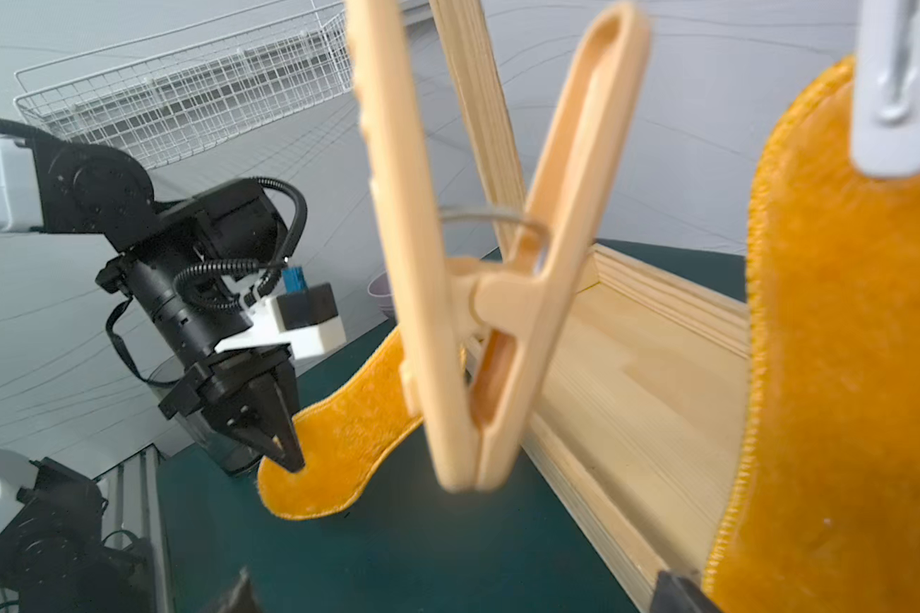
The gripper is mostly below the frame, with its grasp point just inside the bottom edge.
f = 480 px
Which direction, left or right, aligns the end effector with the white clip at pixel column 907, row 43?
right

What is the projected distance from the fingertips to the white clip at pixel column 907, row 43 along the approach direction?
0.027m

